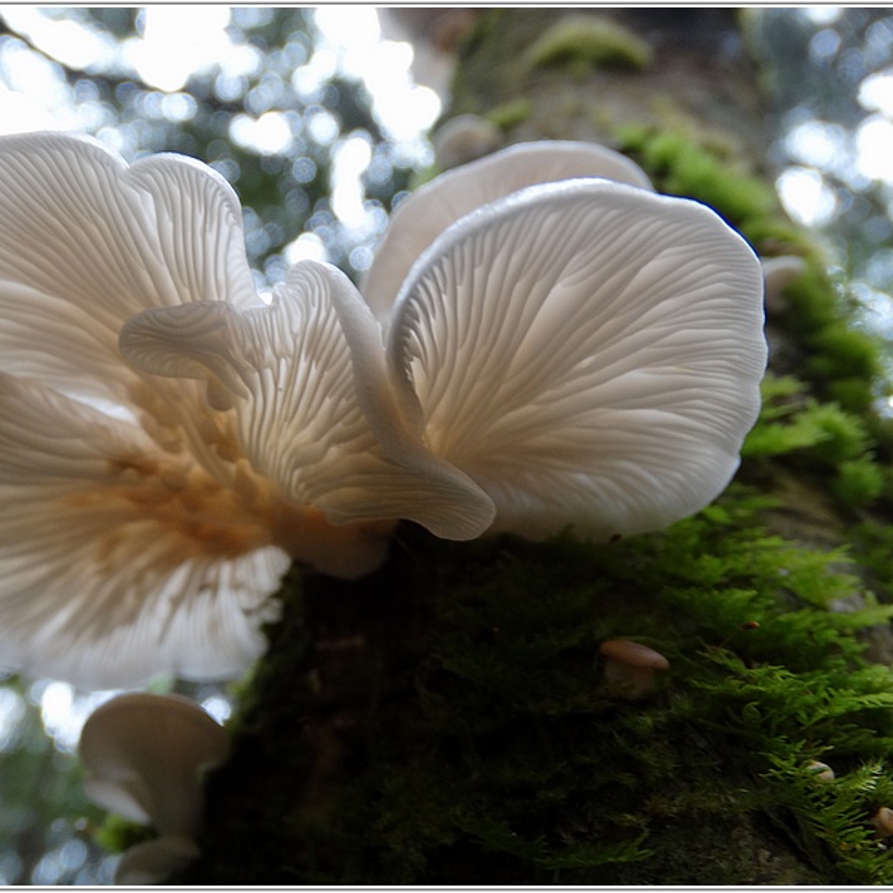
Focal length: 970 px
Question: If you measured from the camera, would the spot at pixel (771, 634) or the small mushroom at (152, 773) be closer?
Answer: spot at pixel (771, 634)

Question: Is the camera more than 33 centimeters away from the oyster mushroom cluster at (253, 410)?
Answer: no

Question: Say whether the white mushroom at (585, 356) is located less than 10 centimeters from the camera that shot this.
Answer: no

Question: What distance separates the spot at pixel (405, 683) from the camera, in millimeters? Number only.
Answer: 182

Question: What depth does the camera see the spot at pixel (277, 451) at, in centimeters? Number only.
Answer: 18.1

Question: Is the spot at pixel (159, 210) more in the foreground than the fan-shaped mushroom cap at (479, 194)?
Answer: yes

